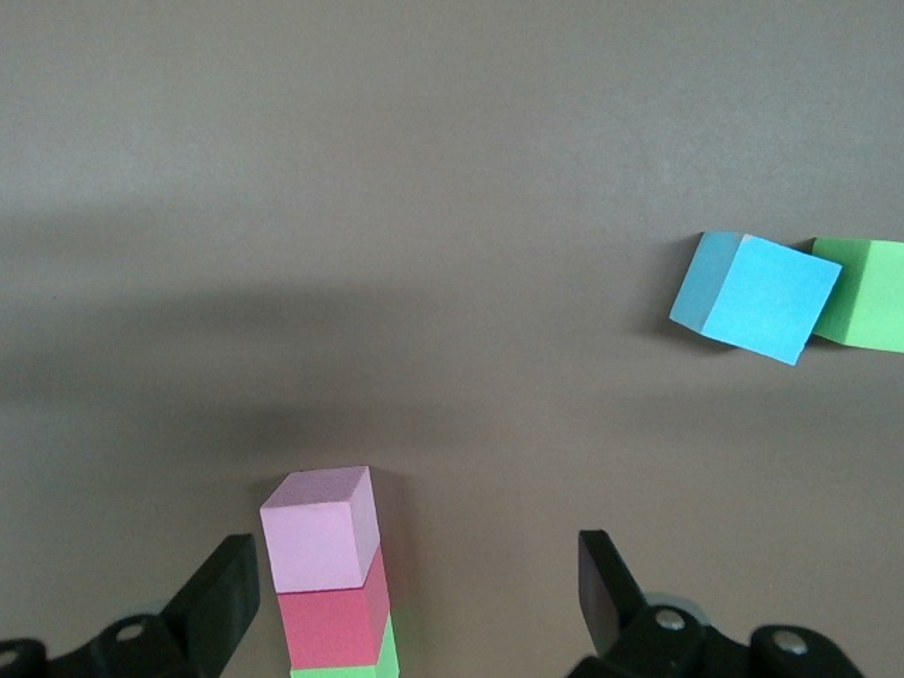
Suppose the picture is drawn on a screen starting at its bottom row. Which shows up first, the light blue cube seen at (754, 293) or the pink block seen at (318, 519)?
The pink block

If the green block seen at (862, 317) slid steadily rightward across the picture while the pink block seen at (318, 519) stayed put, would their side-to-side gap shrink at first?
No

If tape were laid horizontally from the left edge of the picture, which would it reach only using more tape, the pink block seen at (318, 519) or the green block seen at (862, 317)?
The green block

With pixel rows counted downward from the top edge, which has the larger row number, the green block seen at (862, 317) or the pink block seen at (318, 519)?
The pink block

